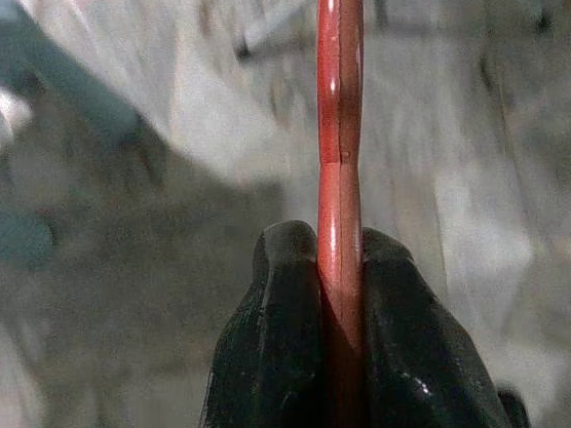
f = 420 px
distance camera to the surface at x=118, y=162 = 78.4 centimetres
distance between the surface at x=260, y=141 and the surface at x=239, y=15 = 26.3 centimetres
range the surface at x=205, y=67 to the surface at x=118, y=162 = 24.0 centimetres
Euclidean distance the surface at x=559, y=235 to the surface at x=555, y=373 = 21.9 centimetres
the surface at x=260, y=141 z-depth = 74.5 centimetres
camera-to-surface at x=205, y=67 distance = 78.6 centimetres
